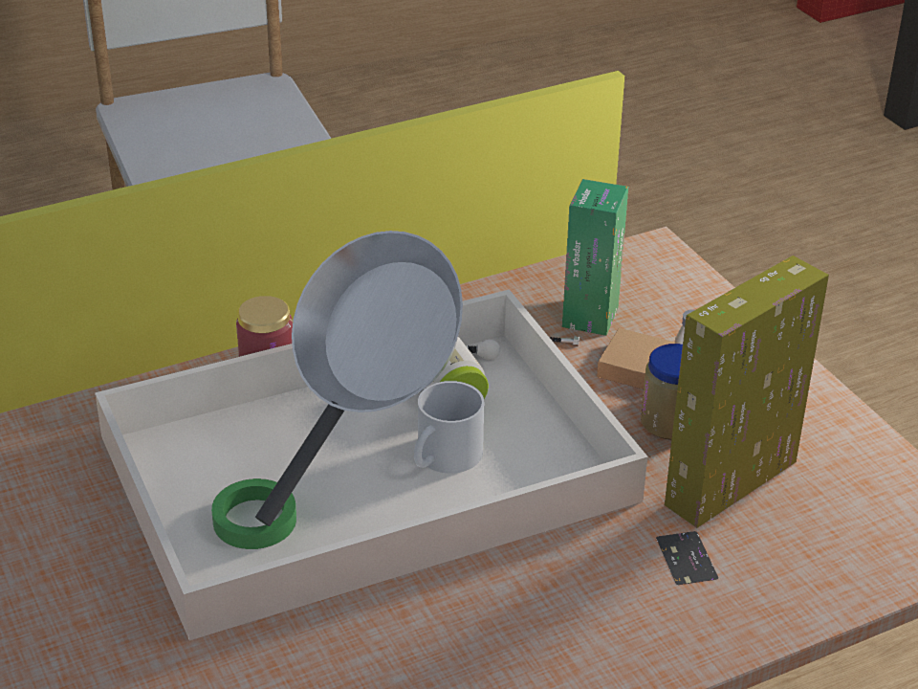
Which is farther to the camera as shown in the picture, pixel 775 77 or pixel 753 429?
pixel 775 77

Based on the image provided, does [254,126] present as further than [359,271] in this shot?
Yes

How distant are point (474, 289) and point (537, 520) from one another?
1.771ft

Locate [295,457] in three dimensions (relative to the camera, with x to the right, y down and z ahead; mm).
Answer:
(-202, 140, 2044)

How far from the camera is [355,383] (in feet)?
6.910

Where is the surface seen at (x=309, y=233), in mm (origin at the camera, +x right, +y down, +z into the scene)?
(-229, -171, 2538)

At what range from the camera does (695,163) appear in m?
4.323

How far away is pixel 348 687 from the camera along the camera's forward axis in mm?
1862

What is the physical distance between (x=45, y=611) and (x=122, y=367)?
62.9cm

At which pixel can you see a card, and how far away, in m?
(687, 558), 2.034 m

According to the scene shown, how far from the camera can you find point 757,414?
2048 millimetres

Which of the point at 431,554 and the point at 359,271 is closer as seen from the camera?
the point at 431,554

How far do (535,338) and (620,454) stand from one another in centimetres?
24.8

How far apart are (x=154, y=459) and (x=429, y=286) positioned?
0.430 meters

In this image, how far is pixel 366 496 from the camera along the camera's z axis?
2.116 metres

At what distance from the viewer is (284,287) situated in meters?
2.573

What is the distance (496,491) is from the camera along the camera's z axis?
2126 mm

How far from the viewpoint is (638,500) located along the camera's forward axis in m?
2.113
